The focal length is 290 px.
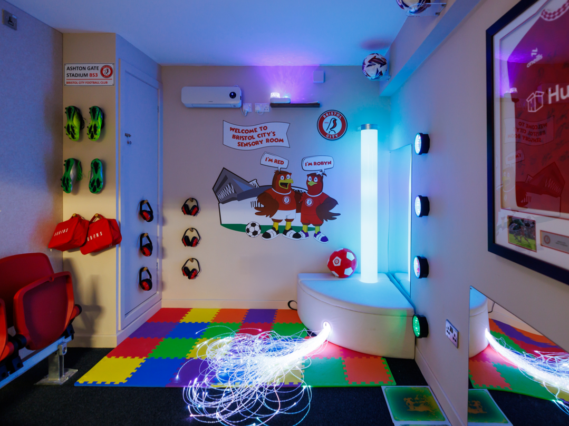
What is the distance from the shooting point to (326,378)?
2.05 m

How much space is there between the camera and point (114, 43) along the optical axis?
264cm

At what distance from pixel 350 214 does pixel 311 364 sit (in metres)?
1.54

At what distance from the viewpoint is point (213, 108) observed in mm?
3261

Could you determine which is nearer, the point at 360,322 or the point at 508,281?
the point at 508,281

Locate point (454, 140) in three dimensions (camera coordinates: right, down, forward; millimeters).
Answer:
(961, -408, 1551)

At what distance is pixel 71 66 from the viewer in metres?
2.68

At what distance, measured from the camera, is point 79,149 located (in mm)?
2681

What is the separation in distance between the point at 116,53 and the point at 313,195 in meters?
2.14

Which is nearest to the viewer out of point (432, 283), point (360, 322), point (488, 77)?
point (488, 77)

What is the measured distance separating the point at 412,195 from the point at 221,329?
6.90 ft

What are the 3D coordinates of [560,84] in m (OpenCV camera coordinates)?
(0.84, -0.39, 0.80)

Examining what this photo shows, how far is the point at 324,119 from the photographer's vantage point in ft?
10.2

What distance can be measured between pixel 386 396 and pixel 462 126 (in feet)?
5.62

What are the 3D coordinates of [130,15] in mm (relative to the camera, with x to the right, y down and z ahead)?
(-1138, -1493, 2350)

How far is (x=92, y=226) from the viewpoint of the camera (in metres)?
2.60

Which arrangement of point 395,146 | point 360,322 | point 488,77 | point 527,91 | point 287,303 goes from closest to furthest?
point 527,91 < point 488,77 < point 360,322 < point 395,146 < point 287,303

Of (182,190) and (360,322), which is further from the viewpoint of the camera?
(182,190)

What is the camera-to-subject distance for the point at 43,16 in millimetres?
2449

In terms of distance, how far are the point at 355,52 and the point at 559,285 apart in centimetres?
258

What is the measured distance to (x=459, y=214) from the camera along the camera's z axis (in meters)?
1.51

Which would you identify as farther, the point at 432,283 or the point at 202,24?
the point at 202,24

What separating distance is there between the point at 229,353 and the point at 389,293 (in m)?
1.42
